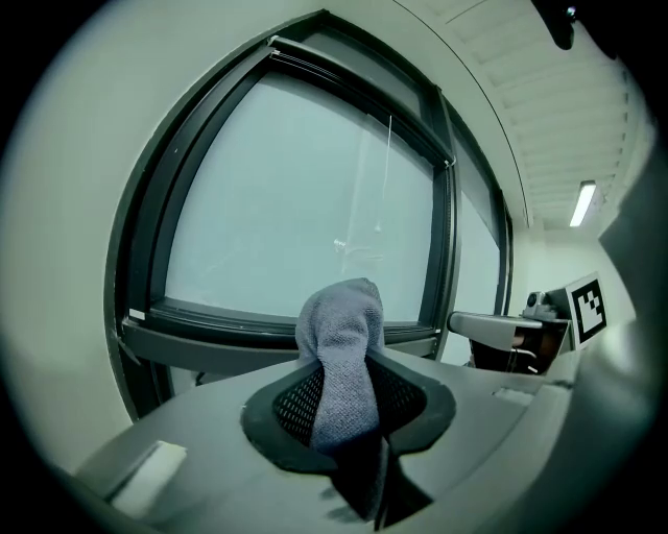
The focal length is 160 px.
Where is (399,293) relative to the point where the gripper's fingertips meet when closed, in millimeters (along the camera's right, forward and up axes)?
(212, 413, -35)

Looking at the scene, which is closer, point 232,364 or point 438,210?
point 232,364

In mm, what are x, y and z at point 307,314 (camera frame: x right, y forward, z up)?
(-21, 109, -33)

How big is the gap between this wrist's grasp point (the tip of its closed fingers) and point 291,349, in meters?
0.24

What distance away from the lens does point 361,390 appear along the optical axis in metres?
0.08

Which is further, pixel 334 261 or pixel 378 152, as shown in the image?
pixel 378 152

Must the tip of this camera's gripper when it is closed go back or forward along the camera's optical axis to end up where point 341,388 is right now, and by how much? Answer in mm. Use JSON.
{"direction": "back", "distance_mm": 29}

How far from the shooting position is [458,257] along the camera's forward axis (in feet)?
1.80

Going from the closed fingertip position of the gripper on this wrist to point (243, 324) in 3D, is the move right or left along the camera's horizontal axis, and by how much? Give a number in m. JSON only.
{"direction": "left", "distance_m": 0.188}

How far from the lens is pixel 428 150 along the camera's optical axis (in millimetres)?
520

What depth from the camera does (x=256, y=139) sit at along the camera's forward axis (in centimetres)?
29.1

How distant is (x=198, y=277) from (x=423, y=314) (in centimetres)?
71.0

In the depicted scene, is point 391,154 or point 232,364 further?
point 391,154

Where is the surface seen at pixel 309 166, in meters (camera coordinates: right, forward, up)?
(-0.068, 0.358, 0.260)

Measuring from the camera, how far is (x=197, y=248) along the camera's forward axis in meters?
0.26

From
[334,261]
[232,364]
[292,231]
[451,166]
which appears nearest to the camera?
[232,364]

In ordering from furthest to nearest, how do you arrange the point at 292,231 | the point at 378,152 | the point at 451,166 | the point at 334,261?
the point at 451,166
the point at 378,152
the point at 334,261
the point at 292,231

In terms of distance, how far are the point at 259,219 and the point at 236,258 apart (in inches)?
3.80

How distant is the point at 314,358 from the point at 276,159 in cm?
41.2

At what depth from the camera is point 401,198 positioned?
1.676 ft

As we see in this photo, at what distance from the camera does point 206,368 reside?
0.739ft

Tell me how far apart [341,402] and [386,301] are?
0.45 metres

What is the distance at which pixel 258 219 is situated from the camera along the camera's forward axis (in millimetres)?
315

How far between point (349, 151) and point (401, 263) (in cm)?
39.7

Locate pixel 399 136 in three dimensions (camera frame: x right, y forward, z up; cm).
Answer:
(25.4, 49.9, 53.4)

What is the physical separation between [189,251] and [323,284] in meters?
0.31

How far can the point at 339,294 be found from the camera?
109mm
